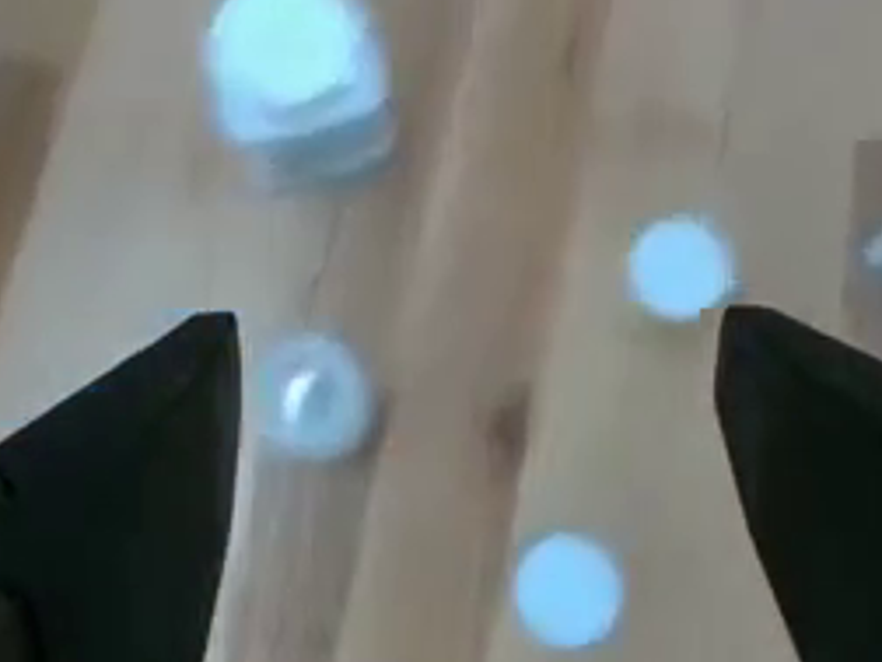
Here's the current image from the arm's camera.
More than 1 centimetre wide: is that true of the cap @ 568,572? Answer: yep
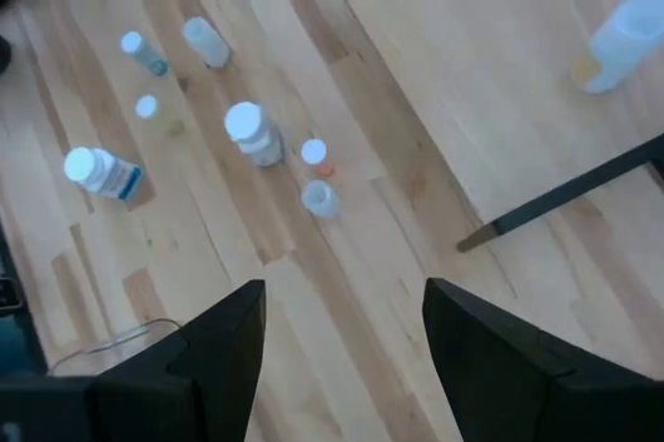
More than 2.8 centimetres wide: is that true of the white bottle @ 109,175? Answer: yep
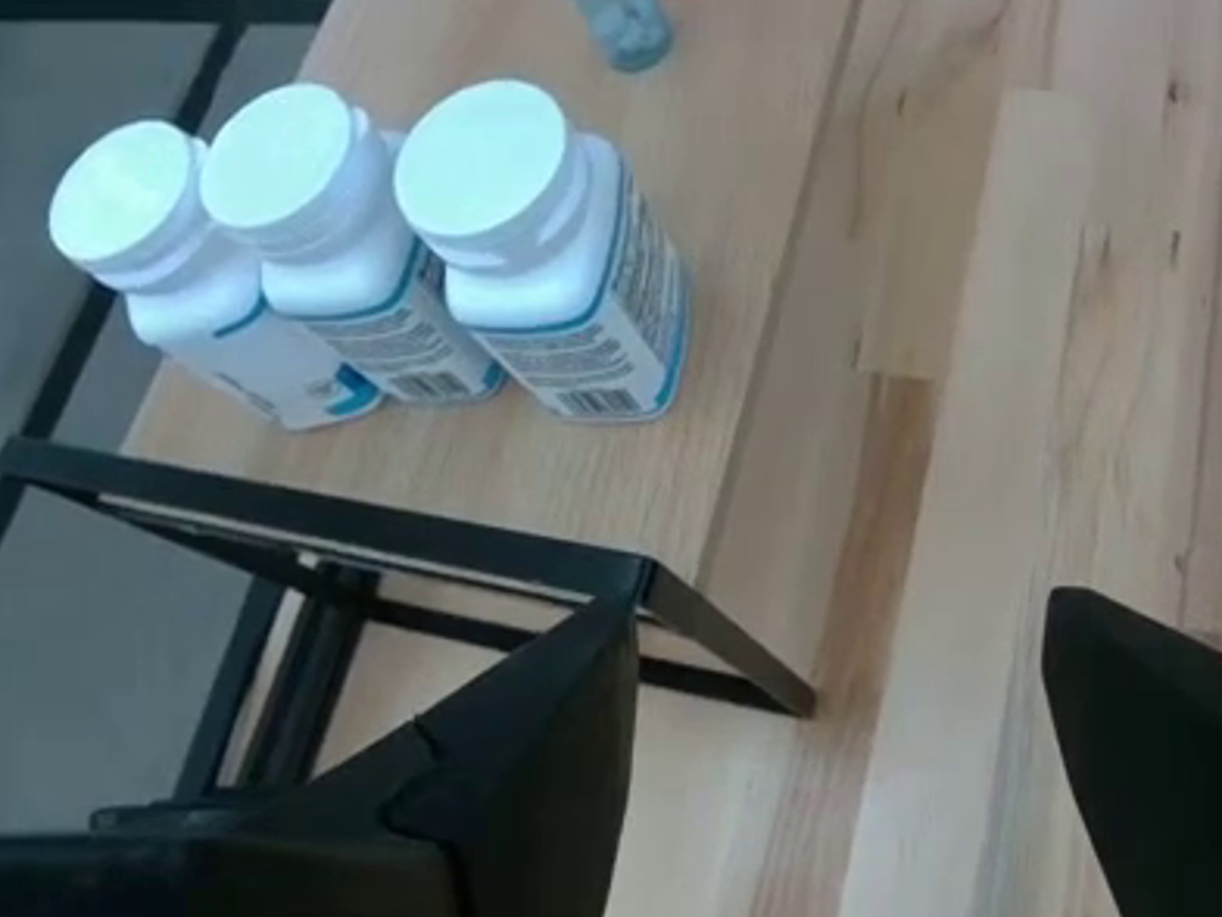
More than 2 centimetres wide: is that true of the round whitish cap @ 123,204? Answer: yep
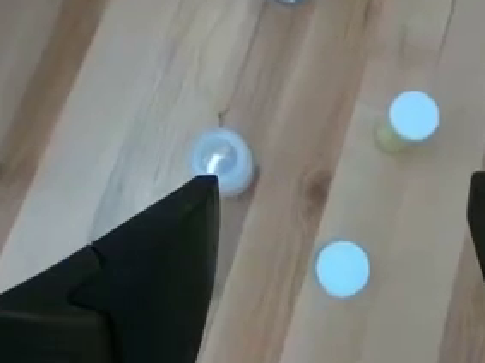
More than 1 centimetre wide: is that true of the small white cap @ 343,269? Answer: yep
